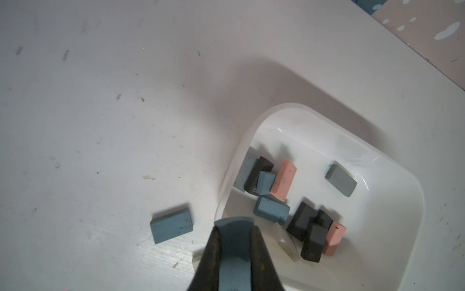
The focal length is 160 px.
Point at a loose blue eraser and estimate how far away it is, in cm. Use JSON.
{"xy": [172, 226], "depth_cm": 19.0}
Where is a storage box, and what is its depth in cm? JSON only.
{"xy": [377, 239], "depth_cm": 22.3}
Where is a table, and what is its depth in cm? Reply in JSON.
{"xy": [100, 126], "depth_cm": 18.2}
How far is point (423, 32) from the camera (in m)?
0.269
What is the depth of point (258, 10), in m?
0.218
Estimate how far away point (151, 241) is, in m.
0.194
